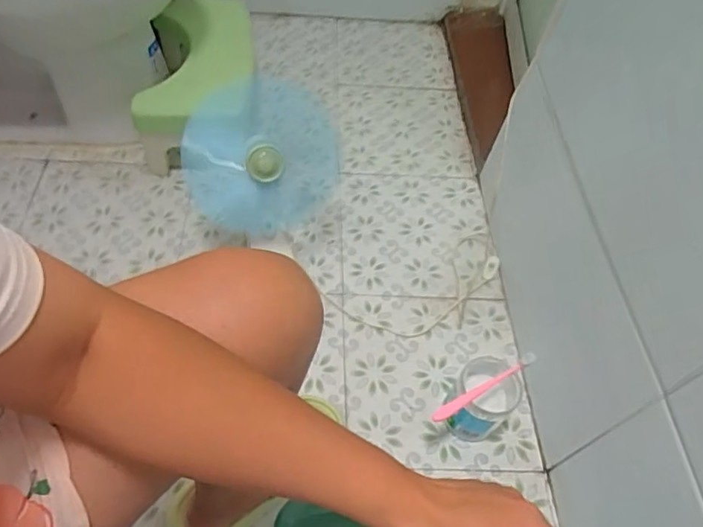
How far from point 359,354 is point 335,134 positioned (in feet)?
1.767

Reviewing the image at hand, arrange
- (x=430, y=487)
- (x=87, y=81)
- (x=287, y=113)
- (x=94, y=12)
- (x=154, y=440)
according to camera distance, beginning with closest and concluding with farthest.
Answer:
(x=154, y=440)
(x=430, y=487)
(x=94, y=12)
(x=87, y=81)
(x=287, y=113)

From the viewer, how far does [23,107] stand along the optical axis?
1.121 m

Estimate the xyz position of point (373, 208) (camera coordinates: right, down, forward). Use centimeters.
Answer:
(4.3, -11.0, 109.6)

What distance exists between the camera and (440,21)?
142.1cm

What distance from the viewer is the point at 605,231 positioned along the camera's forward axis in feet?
3.768

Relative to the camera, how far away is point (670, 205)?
41.60 inches

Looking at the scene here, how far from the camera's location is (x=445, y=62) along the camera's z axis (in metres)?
1.384

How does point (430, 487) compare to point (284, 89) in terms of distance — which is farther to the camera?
point (284, 89)

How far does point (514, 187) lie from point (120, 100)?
2.682ft

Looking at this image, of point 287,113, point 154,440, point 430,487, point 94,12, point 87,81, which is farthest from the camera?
point 287,113

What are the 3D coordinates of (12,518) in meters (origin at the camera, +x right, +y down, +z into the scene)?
(-0.215, 0.162, 0.333)

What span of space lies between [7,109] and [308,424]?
115.1cm

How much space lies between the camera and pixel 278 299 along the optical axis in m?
0.381

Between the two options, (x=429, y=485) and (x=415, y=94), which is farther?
(x=415, y=94)

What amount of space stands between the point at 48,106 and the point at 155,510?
2.788ft

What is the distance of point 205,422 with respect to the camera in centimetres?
30.3

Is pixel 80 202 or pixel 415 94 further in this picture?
pixel 415 94

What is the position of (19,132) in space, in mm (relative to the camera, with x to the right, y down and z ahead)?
(-715, -283, 1132)

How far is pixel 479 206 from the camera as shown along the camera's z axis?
3.667ft

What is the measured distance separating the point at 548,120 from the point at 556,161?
8.3cm

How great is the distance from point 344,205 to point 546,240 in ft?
1.253

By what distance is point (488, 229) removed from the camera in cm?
107.4
